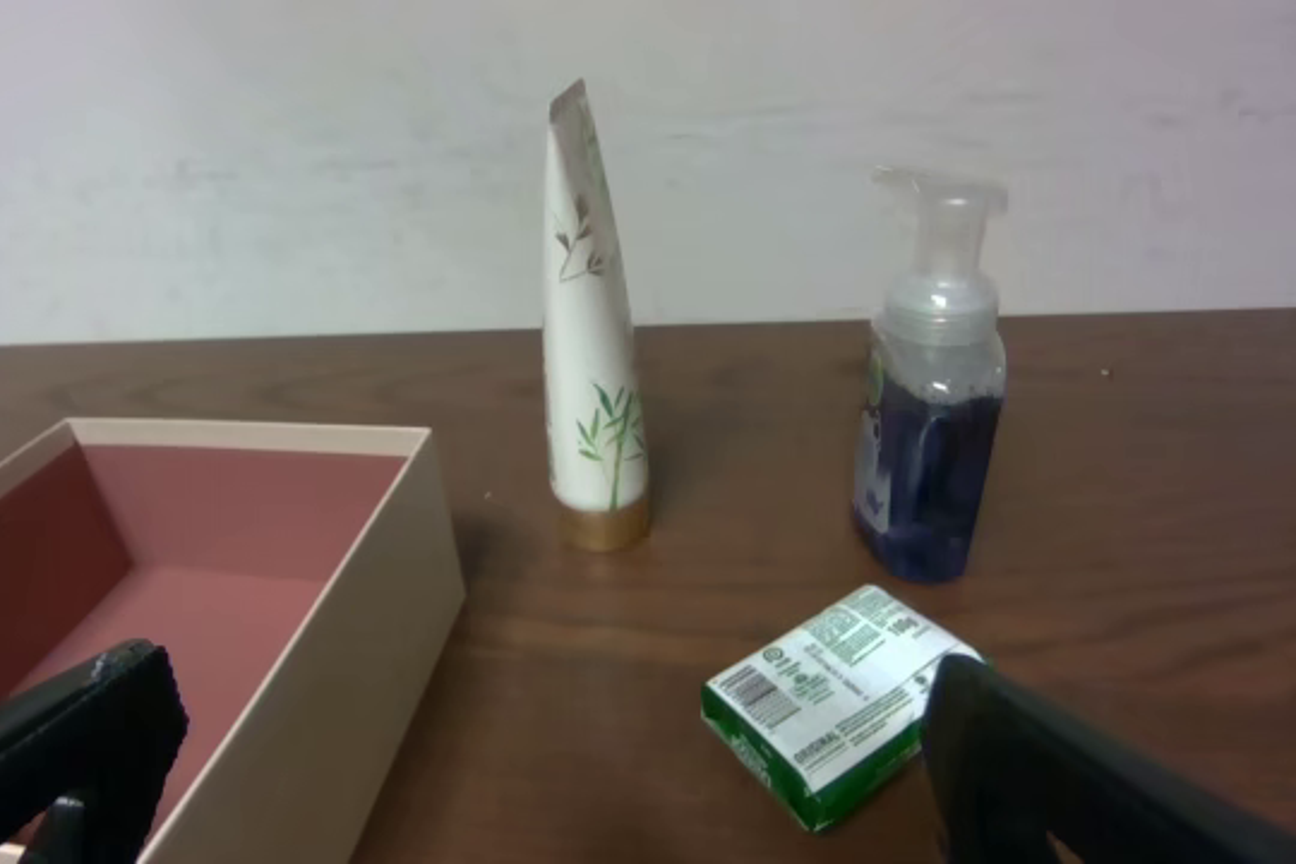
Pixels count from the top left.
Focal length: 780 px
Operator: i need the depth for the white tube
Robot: around 332 mm
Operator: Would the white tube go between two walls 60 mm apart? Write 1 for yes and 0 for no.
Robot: 1
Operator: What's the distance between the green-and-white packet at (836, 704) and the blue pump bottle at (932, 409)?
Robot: around 121 mm
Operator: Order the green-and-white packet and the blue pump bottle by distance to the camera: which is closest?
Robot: the green-and-white packet
